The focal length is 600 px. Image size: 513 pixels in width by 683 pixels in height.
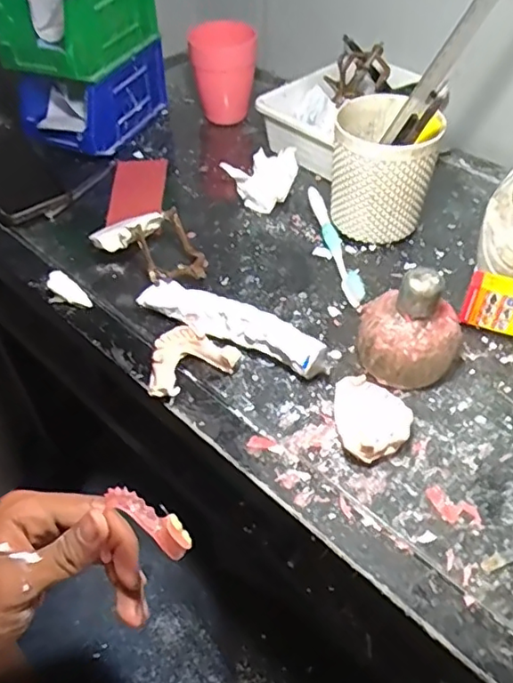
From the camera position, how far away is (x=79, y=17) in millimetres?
577

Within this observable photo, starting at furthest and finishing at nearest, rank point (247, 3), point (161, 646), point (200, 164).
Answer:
point (247, 3), point (200, 164), point (161, 646)

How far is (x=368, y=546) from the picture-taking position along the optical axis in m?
0.389

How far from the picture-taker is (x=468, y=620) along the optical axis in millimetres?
359

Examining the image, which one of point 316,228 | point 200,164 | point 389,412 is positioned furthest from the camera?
point 200,164

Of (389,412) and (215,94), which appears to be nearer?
(389,412)

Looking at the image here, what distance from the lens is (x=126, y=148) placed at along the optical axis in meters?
0.707

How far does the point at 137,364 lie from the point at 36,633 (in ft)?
0.837

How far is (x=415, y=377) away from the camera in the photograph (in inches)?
18.02

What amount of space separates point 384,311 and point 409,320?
0.072 feet

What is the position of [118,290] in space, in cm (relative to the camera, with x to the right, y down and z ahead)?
(-13.3, -4.9, 58.0)

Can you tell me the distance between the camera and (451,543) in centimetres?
38.8

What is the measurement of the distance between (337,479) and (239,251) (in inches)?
10.15

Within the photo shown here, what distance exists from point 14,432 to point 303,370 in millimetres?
751

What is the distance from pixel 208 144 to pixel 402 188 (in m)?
0.281

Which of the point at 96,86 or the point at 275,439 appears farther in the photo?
the point at 96,86

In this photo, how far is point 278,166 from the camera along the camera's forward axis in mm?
637

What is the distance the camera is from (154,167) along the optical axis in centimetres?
67.5

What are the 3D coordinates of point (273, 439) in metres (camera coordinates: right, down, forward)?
(0.013, 0.073, 0.444)

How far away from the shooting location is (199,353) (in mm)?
488

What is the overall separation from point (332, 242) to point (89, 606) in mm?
404

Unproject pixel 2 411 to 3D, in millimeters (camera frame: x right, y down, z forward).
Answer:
(-438, 121, 1025)

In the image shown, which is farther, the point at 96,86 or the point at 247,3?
the point at 247,3
